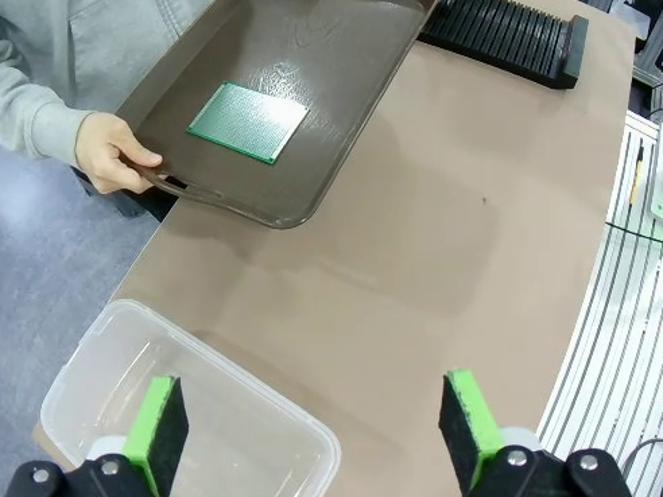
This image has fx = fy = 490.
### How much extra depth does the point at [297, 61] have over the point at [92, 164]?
10.2 centimetres

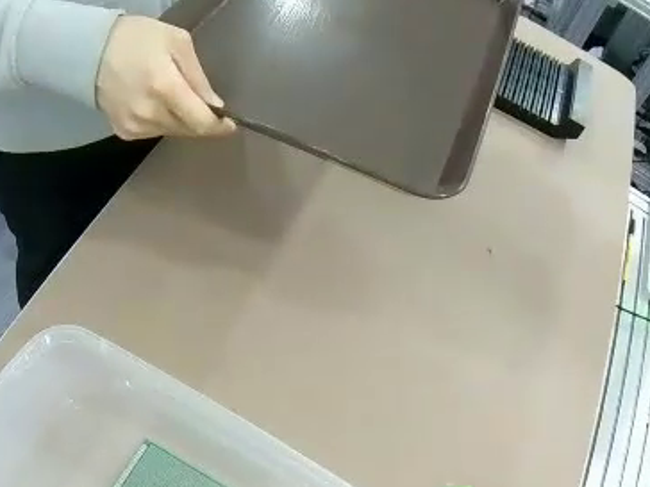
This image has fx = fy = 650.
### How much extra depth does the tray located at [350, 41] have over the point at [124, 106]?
13.8 centimetres

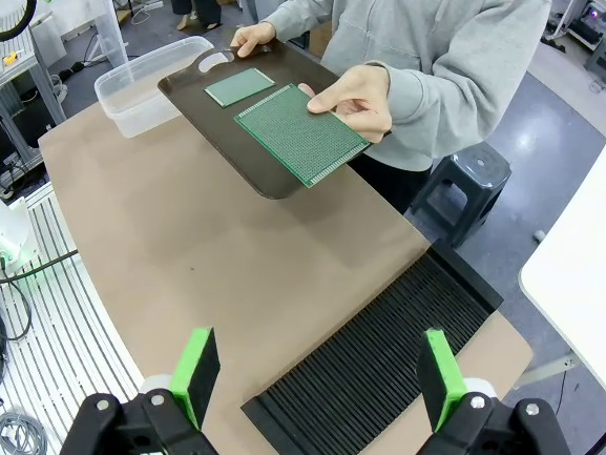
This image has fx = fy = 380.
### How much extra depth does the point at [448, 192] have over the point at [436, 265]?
120.0 centimetres

